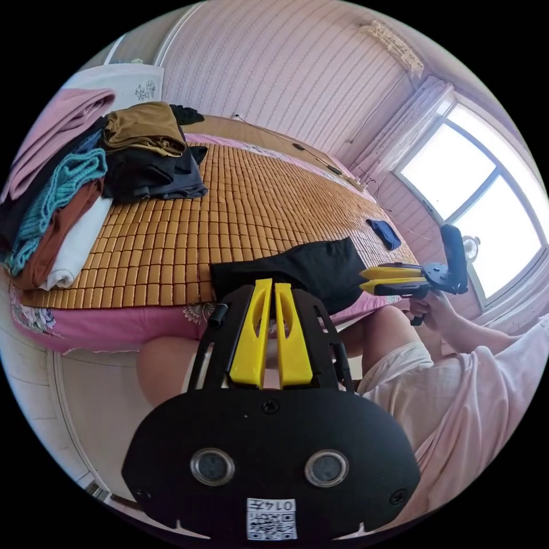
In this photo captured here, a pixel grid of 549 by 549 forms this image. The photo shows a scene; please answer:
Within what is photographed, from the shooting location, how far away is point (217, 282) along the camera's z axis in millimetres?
317

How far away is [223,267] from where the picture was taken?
334mm

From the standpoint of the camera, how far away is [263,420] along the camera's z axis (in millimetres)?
42

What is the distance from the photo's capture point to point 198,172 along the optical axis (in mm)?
414

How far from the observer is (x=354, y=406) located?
44 millimetres

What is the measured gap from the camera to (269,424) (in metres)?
0.041

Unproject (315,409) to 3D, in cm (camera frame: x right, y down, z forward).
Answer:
(1.4, 4.6, 4.5)

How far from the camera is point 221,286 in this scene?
31.3 cm

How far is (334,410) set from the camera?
4.4cm

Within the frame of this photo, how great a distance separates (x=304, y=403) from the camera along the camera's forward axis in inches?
1.85

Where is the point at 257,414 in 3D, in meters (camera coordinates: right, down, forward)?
(-0.007, 0.046, 0.043)
